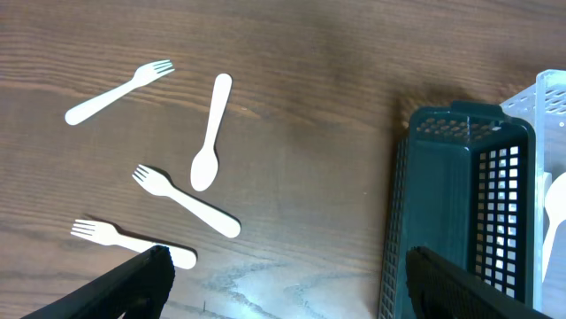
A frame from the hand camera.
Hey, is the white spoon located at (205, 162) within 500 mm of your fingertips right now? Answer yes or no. yes
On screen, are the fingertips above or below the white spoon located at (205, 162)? below
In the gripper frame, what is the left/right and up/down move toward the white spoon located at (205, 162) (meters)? left 0.104 m; down 0.097 m
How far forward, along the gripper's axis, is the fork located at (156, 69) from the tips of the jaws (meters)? about 0.341 m
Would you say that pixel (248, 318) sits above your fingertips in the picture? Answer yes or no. no
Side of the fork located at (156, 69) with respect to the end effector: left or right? left
